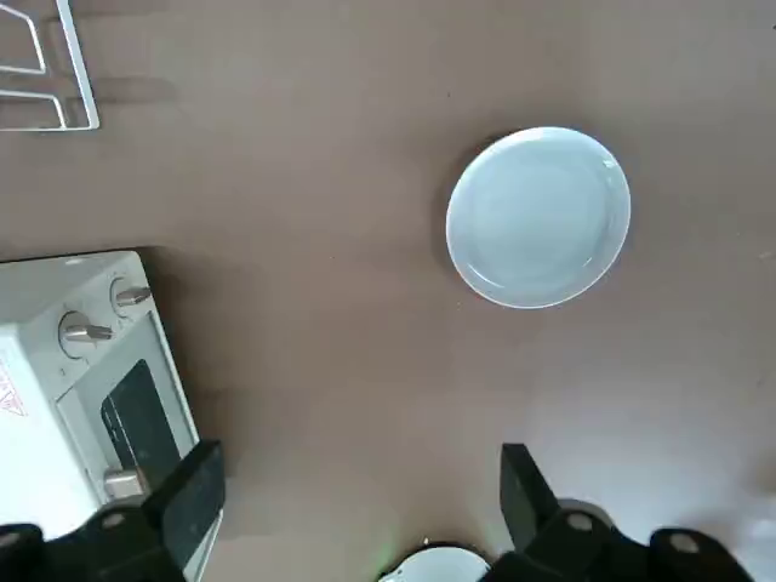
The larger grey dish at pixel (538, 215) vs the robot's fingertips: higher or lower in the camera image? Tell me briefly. In the camera image, the larger grey dish at pixel (538, 215) appears higher than the robot's fingertips.
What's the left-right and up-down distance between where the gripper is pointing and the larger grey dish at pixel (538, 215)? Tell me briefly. That's 15.5 centimeters right and 9.3 centimeters up.
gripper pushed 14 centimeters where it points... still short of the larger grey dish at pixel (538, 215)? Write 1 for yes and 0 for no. 1
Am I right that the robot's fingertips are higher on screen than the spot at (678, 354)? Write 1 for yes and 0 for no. 0.
